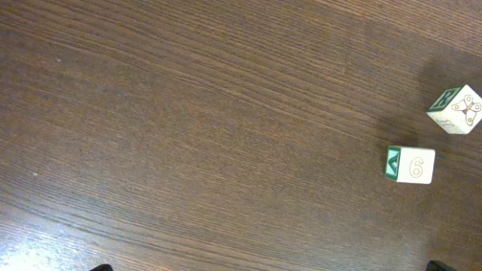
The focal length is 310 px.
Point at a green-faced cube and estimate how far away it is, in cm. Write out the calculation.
Pixel: (459, 108)
Edges: (442, 95), (474, 125)
Apparent span = sqrt((474 - 442)**2 + (125 - 95)**2) = 44 px
Real span ~ 3.8 cm
Distance from the camera = focal length * real span / apparent span = 310 * 3.8 / 44 = 26.8 cm
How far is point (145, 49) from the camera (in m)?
0.28
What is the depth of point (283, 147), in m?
0.29
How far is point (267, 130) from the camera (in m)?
0.29
